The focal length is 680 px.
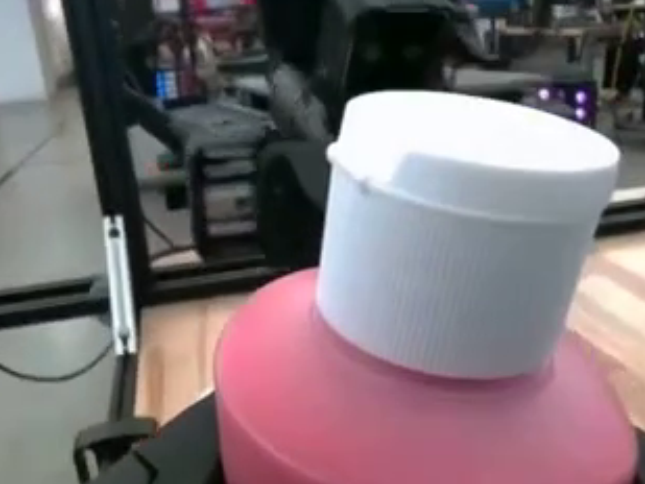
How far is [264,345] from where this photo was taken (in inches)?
2.85

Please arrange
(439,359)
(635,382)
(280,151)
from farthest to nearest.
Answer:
(635,382) → (280,151) → (439,359)

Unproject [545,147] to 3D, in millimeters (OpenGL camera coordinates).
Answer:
(20, 8, -62)

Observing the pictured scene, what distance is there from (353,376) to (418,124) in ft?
0.083

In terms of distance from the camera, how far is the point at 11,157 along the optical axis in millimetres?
5208

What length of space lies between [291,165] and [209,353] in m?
0.408

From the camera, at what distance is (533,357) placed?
66 millimetres

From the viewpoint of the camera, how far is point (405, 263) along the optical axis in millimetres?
61

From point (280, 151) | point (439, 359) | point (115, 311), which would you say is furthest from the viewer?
point (115, 311)

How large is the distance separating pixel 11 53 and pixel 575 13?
15.121ft

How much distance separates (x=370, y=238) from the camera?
62 mm

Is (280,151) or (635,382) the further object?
(635,382)

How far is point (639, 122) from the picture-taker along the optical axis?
521.3cm

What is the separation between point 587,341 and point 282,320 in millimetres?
590

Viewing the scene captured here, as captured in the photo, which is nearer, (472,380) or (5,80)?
(472,380)

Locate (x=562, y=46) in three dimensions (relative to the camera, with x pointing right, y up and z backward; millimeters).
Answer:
(1921, 1552, -5509)

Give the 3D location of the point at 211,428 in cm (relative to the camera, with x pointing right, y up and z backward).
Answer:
(-1.3, -2.2, -8.0)

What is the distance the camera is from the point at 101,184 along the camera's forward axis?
70.3cm

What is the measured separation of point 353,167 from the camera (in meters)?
0.064

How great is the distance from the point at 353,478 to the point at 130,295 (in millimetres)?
656

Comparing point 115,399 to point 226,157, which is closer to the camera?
point 226,157

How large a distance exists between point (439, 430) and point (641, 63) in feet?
19.066

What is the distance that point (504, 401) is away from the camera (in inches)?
2.60
